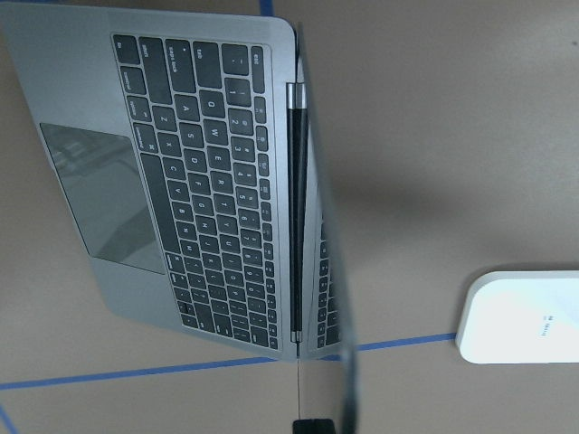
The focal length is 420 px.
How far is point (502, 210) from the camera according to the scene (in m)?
0.386

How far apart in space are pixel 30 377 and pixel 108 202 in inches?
10.70

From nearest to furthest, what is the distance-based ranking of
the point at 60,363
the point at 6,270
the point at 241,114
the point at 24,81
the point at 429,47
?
1. the point at 241,114
2. the point at 24,81
3. the point at 429,47
4. the point at 6,270
5. the point at 60,363

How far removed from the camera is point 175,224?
0.316 metres

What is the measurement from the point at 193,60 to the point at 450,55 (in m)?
0.200

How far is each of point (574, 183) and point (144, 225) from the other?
0.375m

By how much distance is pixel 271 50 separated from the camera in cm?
22.5

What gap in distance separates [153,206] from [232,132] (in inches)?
3.84

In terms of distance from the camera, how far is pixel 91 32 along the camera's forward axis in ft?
0.788

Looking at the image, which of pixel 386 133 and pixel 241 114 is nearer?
pixel 241 114

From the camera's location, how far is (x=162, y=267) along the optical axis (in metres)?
0.355

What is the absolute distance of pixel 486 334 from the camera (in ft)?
1.465

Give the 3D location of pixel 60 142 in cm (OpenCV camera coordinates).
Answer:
(-16.7, -5.6, 30.5)

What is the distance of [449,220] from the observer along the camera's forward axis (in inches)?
15.30

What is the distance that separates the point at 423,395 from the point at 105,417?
380mm

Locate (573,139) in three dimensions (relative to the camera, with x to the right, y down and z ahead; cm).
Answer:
(24.2, -6.8, 35.7)

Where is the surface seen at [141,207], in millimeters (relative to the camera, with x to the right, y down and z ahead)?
(-112, -9, 319)

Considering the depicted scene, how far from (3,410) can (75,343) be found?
0.146 m

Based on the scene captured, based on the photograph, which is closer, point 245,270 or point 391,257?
point 245,270

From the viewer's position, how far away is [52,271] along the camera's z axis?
0.397 meters

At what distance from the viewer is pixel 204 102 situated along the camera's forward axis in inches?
9.77

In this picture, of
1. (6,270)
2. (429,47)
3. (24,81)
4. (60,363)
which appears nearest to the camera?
(24,81)

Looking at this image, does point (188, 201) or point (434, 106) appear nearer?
point (188, 201)
